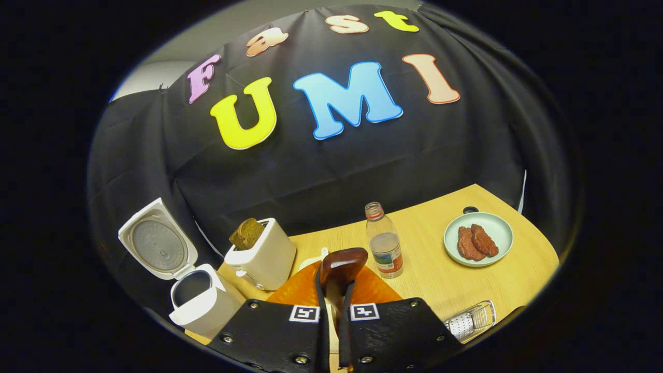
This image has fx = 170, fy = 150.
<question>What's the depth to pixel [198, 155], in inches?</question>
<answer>Along the camera's viewing axis, pixel [198, 155] is 23.4 inches out.</answer>
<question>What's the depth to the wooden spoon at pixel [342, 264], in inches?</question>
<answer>Along the camera's viewing axis, the wooden spoon at pixel [342, 264] is 3.4 inches out.</answer>
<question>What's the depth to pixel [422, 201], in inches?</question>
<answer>Along the camera's viewing axis, pixel [422, 201] is 24.4 inches out.</answer>
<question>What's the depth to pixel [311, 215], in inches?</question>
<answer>Along the camera's viewing axis, pixel [311, 215] is 26.8 inches out.</answer>
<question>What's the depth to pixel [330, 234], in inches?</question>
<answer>Along the camera's viewing axis, pixel [330, 234] is 23.0 inches out.</answer>
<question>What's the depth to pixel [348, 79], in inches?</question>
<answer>Along the camera's viewing axis, pixel [348, 79] is 19.1 inches out.</answer>
